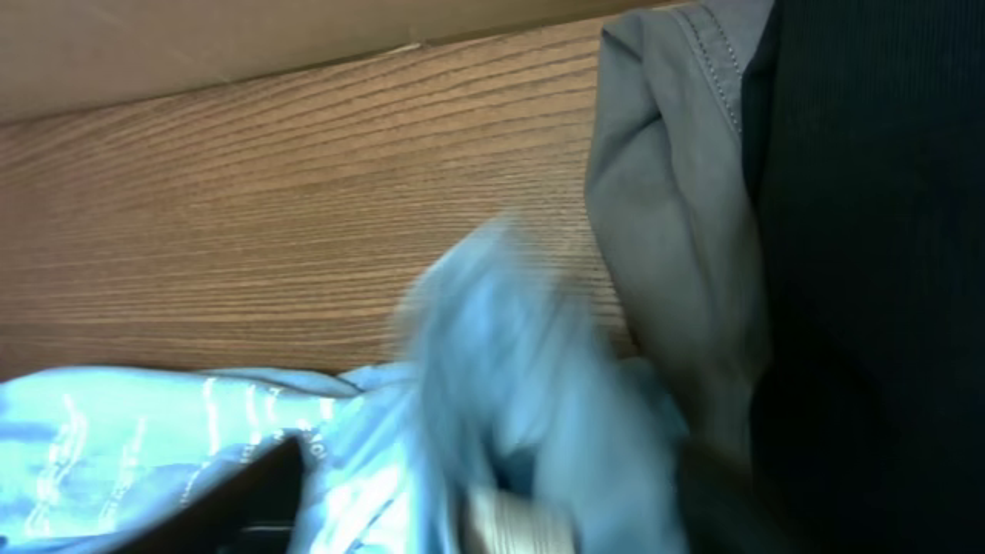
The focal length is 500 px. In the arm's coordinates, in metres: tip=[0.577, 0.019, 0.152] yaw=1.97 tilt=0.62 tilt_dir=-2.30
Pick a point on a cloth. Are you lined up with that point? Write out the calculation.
Cloth: pixel (864, 93)
Where the gripper would land, going straight down: (581, 384)
Error right in the image ~ 0.071 m
Error up in the image ~ 0.071 m
Image right, in the arm's axes = (cos(yaw), sin(yaw)) = (cos(1.97), sin(1.97)) = (-0.389, 0.921)
Image up, in the arm's axes = (-sin(yaw), cos(yaw)) = (-0.921, -0.389)
Move = error right * image right + error up * image up = 0.071 * (-0.389, 0.921) + 0.071 * (-0.921, -0.389) = (-0.093, 0.038) m
Goal = tip + move = (0.577, 0.019) + (-0.093, 0.038) = (0.484, 0.057) m
Length of the move = sqrt((-0.093)**2 + 0.038**2) = 0.100 m
Lined up (within 0.02 m)? 0.100 >= 0.02, so no
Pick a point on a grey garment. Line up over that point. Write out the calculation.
Grey garment: pixel (665, 190)
Where the gripper would land, going straight down: (581, 384)
Error right in the image ~ 0.038 m
Error up in the image ~ 0.077 m
Image right, in the arm's axes = (cos(yaw), sin(yaw)) = (cos(1.97), sin(1.97)) = (-0.389, 0.921)
Image up, in the arm's axes = (-sin(yaw), cos(yaw)) = (-0.921, -0.389)
Move = error right * image right + error up * image up = 0.038 * (-0.389, 0.921) + 0.077 * (-0.921, -0.389) = (-0.086, 0.005) m
Goal = tip + move = (0.577, 0.019) + (-0.086, 0.005) = (0.491, 0.024) m
Length of the move = sqrt((-0.086)**2 + 0.005**2) = 0.086 m
Lined up before moving (within 0.02 m)? 0.086 >= 0.02, so no
